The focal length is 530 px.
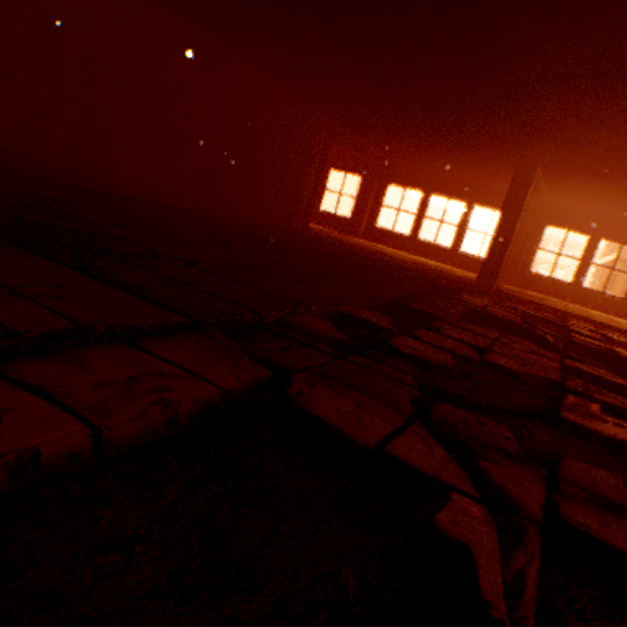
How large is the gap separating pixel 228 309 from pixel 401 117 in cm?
853

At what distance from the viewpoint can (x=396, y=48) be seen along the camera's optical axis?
6.42m

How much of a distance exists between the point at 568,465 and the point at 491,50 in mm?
4847

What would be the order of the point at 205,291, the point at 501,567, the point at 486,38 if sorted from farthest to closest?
the point at 486,38 → the point at 205,291 → the point at 501,567

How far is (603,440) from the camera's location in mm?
2802

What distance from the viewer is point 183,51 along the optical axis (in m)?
8.23

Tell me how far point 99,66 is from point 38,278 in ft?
19.0

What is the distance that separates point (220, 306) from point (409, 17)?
4125 millimetres

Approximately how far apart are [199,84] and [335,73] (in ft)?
7.32

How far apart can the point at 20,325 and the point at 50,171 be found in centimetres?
594

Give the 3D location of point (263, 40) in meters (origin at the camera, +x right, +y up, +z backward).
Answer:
(-0.72, 3.90, -7.77)

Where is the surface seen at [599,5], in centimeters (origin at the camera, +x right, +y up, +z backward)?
(221, 236, -415)

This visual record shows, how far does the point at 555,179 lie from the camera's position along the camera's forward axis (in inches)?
472

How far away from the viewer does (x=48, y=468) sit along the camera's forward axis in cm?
121

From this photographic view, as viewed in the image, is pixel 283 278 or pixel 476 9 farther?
pixel 476 9

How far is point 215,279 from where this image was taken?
354 centimetres

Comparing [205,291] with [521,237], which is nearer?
[205,291]

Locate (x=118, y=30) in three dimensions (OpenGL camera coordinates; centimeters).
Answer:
(-257, 371, -714)

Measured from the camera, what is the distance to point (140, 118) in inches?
311

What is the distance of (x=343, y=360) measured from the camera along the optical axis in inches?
111

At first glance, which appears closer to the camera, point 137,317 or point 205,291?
point 137,317

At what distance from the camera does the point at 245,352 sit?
246 centimetres

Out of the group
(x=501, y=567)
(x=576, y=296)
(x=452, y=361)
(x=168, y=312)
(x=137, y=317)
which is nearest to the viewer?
(x=501, y=567)
